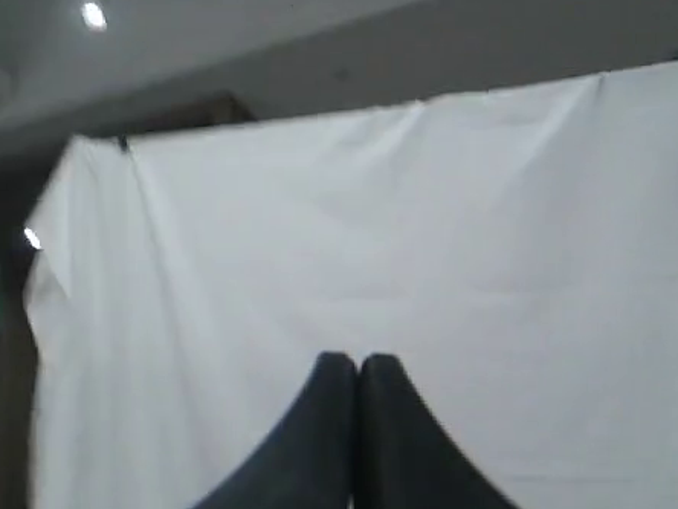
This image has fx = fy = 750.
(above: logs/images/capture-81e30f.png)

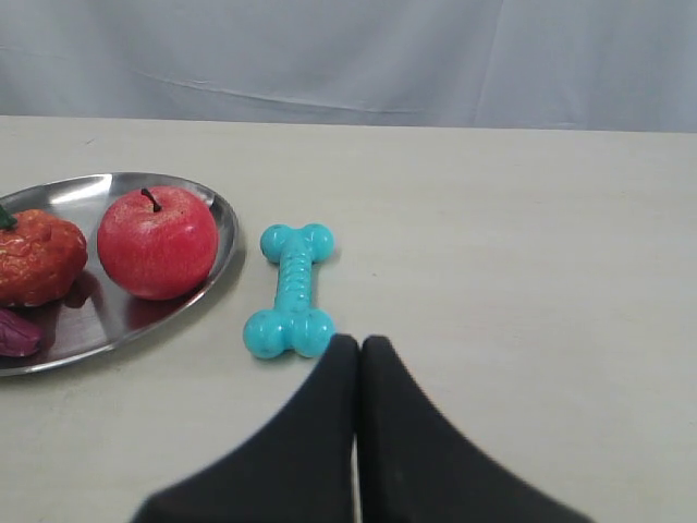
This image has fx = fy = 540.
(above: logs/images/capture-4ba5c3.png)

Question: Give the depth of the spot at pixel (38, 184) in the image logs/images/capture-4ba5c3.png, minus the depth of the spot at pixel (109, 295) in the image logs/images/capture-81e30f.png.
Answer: -57.5 centimeters.

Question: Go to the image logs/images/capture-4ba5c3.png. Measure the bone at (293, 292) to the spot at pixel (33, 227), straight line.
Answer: Approx. 19.8 centimeters.

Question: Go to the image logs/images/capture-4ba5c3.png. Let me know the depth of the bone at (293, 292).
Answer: Approx. 37.7 centimeters.

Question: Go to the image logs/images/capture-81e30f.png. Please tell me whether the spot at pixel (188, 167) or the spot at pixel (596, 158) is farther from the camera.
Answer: The spot at pixel (188, 167).

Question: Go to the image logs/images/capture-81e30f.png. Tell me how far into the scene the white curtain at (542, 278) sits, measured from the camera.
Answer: Approx. 103.4 centimeters.

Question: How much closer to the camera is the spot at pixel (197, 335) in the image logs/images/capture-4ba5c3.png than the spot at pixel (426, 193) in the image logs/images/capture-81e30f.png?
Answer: 70.7 centimeters.

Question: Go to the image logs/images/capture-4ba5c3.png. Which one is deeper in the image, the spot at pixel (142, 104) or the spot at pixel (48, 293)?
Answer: The spot at pixel (142, 104).

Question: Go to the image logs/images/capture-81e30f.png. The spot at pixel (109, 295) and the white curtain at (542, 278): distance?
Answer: Approx. 63.5 centimeters.

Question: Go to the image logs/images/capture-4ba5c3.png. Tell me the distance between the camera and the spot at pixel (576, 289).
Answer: Approx. 41.3 centimeters.

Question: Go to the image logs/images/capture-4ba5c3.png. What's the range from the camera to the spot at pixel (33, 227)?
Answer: Approx. 39.6 centimeters.

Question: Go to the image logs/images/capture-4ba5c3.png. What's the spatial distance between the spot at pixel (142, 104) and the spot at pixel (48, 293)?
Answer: Approx. 79.8 centimeters.

